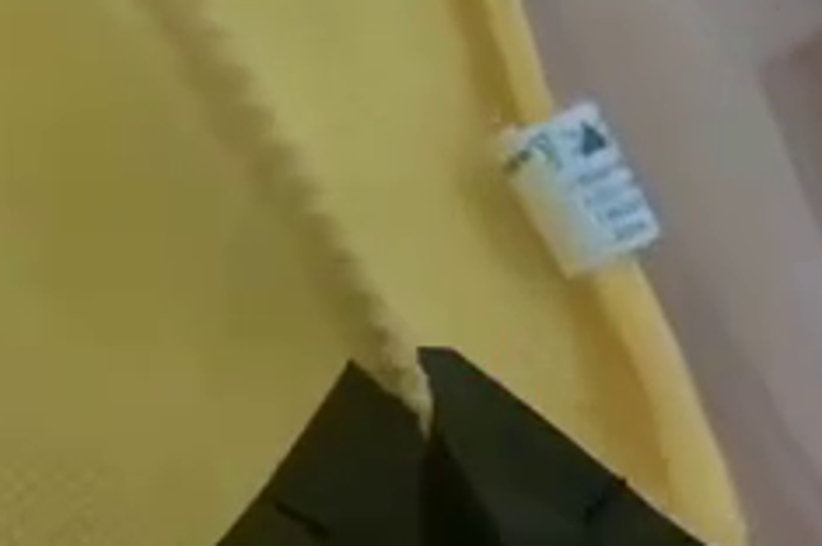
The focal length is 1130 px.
Query: What size is the small white tag along its longest edge? I need it in centimetres. Roughly is fine. Write numbers in words.
Result: two centimetres
Query: Give the depth of the small white tag relative to the camera. I need it in centimetres. Roughly is fine. Write numbers in words.
Result: fifteen centimetres
